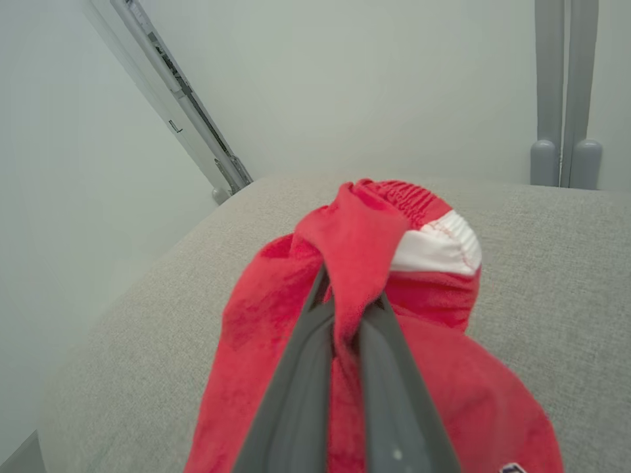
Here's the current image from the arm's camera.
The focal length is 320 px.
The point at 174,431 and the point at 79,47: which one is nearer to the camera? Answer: The point at 174,431, I think.
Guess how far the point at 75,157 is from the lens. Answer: Looks like 76 cm.
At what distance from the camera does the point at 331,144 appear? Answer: That's 89 cm.
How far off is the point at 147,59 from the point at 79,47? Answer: Estimated: 28 cm.
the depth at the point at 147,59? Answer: Roughly 97 cm.
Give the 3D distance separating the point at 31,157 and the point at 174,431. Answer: Close to 73 cm.
